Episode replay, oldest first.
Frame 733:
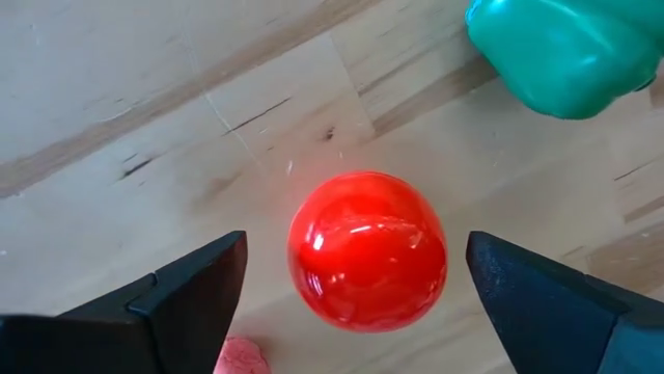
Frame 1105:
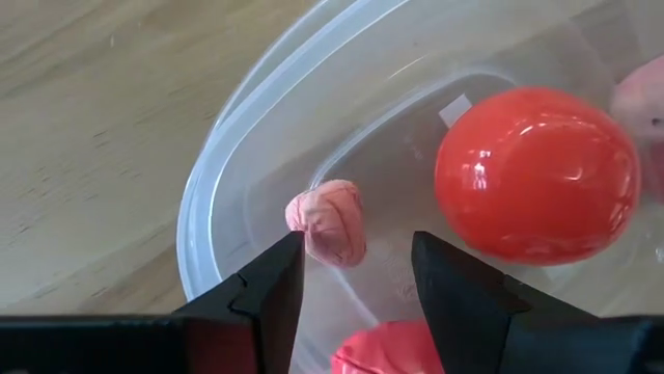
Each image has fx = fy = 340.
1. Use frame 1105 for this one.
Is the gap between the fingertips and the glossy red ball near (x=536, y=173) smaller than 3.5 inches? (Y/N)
Y.
